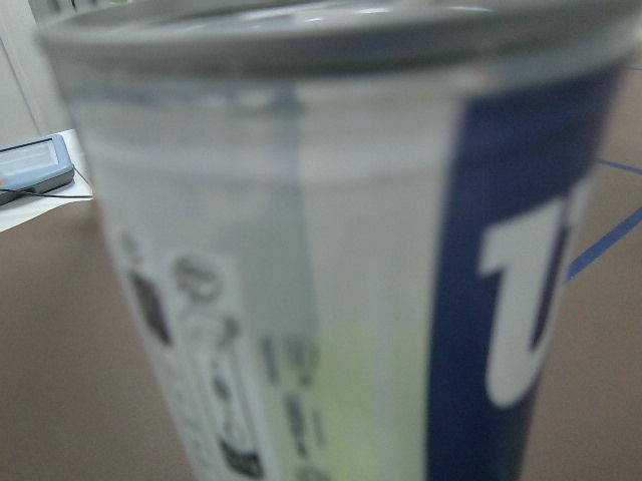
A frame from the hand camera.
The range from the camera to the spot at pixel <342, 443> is 19 centimeters.
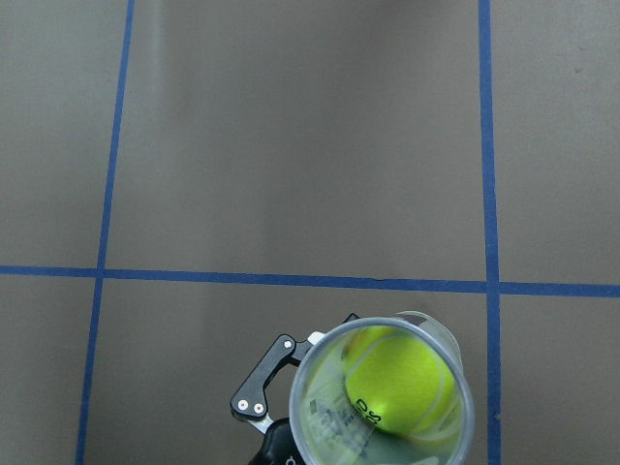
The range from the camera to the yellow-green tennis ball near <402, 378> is 24 centimeters.
